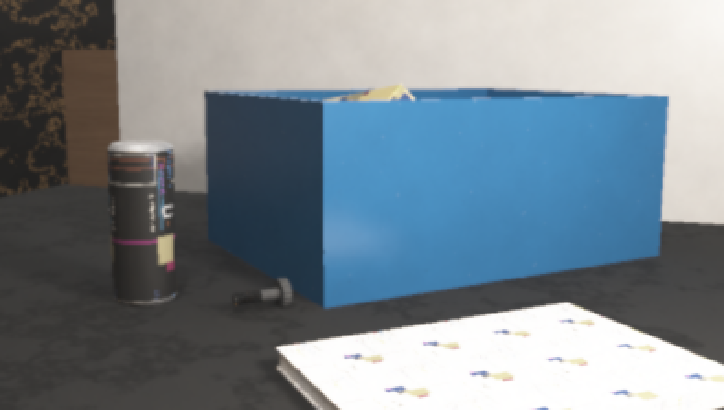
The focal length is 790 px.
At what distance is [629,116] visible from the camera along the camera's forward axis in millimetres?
794

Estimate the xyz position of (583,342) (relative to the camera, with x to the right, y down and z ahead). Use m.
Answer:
(0.149, 0.093, 0.535)

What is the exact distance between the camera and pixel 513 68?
4.079 feet

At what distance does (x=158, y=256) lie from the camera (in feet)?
2.135

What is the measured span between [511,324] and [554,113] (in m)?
0.255

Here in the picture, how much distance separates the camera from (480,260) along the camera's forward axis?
72.8cm

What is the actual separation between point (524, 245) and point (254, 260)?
0.867 ft

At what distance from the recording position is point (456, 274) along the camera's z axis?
71.7 centimetres

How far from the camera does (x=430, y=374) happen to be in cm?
47.9

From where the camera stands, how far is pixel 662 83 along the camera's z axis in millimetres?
1180

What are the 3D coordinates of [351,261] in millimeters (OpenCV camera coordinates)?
(-9, 48, 660)

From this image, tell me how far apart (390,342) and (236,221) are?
336mm

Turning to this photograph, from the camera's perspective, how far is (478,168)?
71.0 centimetres

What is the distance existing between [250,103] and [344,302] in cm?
22.5

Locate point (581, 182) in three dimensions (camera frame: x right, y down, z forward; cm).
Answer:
(21.5, -2.2, 77.6)

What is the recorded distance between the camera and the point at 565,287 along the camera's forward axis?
0.721 metres
